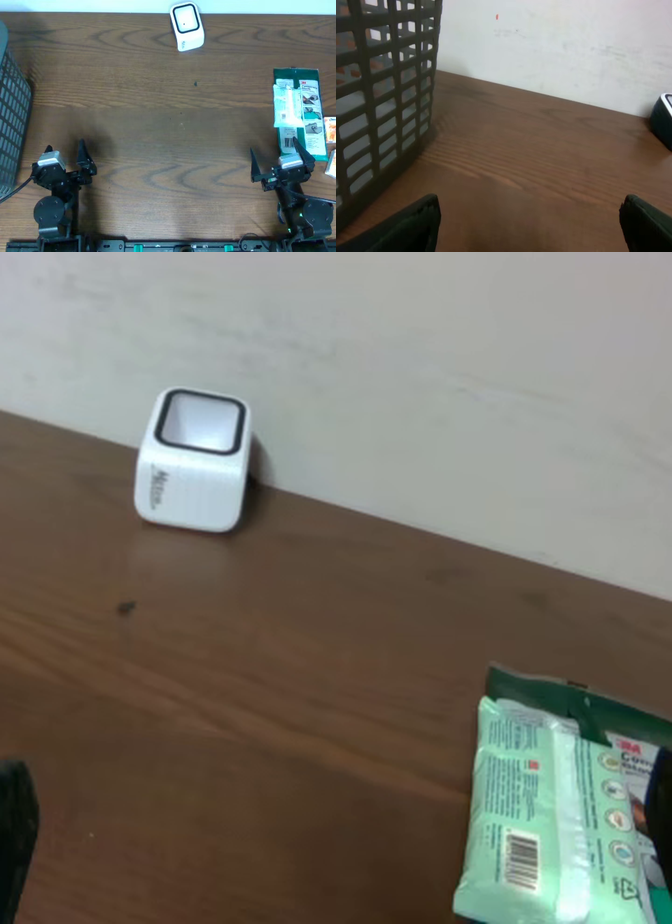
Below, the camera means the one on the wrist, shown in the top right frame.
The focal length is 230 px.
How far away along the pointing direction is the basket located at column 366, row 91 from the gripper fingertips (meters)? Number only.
0.12
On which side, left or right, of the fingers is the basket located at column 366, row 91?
left
